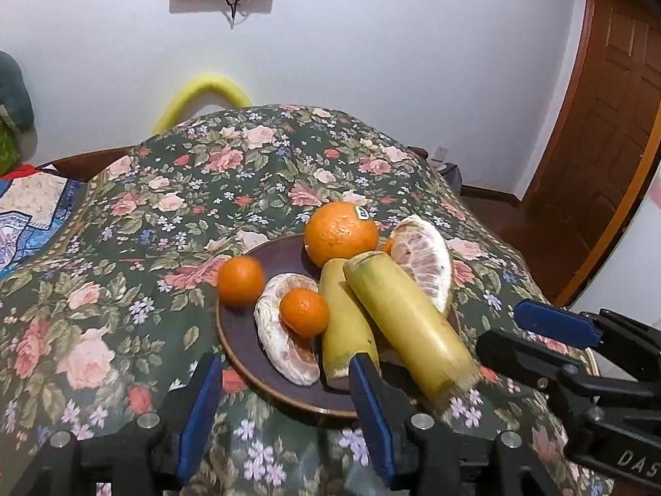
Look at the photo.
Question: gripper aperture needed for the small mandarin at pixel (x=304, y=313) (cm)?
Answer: Roughly 3 centimetres

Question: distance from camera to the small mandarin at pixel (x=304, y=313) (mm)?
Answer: Roughly 192 millimetres

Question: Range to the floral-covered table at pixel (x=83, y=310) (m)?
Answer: Roughly 0.21 metres

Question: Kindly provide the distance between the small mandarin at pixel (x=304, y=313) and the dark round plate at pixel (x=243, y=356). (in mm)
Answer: Roughly 49 millimetres

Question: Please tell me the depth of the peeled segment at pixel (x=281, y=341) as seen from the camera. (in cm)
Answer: Roughly 20 centimetres

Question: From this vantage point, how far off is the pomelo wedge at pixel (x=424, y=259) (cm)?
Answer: Roughly 21 centimetres

